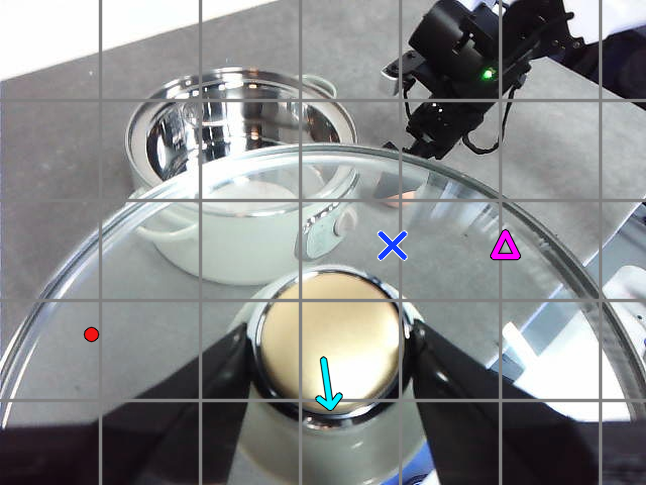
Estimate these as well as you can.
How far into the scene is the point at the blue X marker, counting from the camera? Depth: 57.6 cm.
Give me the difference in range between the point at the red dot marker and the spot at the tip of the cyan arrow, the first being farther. Roughly 36.2 cm.
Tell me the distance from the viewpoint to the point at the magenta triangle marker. It's 20.4 cm away.
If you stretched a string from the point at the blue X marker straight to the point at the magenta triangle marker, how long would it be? Just about 37.2 cm.
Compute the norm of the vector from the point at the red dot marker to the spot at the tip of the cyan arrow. Just about 43.9 cm.
